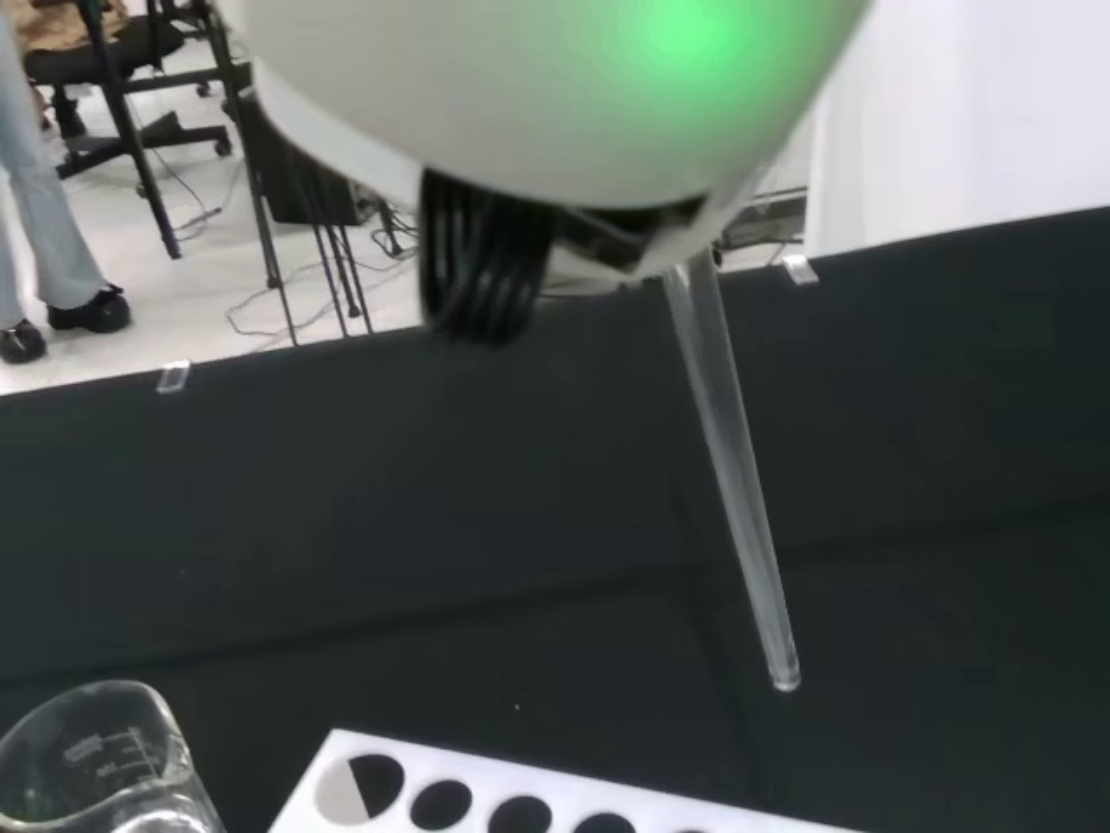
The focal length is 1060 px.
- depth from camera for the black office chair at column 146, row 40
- 280.8 cm.
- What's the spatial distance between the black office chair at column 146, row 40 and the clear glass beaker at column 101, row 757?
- 278.2 cm.
